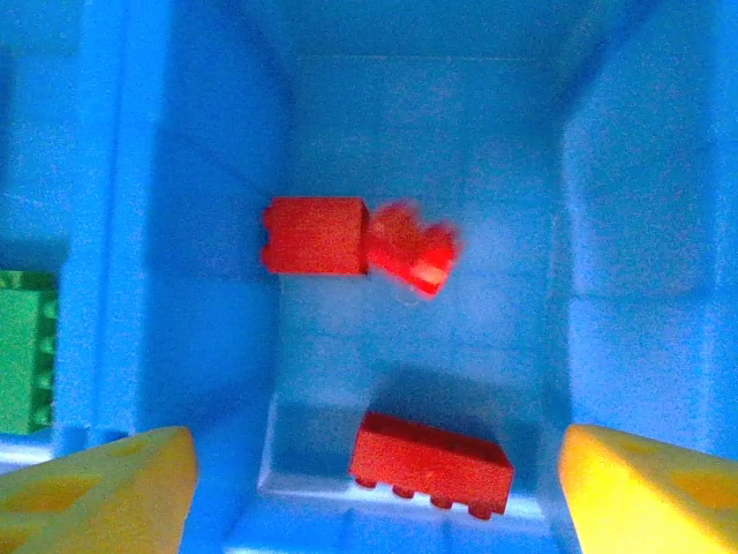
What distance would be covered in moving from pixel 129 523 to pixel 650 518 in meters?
0.079

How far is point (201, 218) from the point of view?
135 mm

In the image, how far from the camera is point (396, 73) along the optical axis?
214mm

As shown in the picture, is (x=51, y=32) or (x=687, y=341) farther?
(x=51, y=32)

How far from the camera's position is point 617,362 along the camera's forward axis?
0.470ft

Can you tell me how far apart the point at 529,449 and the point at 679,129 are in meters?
0.146

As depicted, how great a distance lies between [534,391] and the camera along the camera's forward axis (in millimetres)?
205

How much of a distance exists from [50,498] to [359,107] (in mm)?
191

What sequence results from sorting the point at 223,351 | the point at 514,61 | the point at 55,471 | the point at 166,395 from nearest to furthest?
the point at 55,471 < the point at 166,395 < the point at 223,351 < the point at 514,61

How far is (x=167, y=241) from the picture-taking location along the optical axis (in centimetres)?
11.9

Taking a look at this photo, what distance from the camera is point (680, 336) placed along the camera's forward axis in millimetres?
113

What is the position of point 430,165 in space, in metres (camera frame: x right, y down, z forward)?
(0.028, -0.054, 0.211)

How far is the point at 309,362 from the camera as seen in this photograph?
0.215 metres

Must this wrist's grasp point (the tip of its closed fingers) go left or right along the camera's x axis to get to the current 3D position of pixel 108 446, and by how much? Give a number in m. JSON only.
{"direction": "left", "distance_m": 0.048}

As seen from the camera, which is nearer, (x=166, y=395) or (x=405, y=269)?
(x=166, y=395)

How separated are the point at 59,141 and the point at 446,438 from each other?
241 millimetres

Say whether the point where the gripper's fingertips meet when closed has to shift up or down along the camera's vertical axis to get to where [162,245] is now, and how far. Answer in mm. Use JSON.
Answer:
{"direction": "up", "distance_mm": 44}

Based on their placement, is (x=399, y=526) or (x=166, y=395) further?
(x=399, y=526)

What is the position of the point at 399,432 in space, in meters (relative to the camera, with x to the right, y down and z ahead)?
(0.012, 0.063, 0.189)

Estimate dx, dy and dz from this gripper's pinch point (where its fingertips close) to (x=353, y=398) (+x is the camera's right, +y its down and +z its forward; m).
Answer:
(-0.010, 0.020, 0.120)

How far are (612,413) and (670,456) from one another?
0.249 ft

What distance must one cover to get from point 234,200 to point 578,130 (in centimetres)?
13.9

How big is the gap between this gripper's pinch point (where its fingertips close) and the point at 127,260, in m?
0.075

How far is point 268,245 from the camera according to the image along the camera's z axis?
0.619 ft

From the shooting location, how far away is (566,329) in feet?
0.600

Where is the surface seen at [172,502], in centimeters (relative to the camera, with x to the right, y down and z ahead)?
(-3.7, 4.1, 8.3)

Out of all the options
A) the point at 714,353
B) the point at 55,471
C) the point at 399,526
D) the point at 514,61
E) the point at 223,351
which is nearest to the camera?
the point at 55,471
